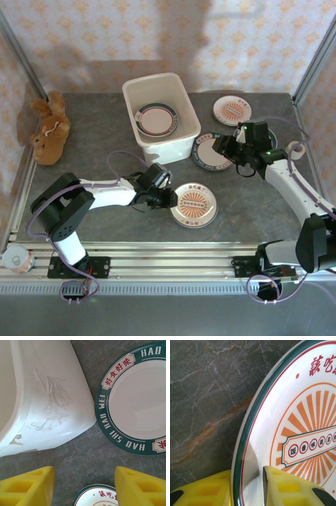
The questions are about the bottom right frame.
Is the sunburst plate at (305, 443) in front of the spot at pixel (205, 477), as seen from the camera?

no

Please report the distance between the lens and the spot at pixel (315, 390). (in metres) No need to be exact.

around 0.11 metres

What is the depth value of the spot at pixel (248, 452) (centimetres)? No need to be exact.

around 8 centimetres

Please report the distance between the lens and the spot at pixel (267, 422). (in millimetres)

around 89 millimetres

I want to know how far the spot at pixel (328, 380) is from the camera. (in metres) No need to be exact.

around 0.11 metres

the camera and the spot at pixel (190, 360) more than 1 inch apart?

yes

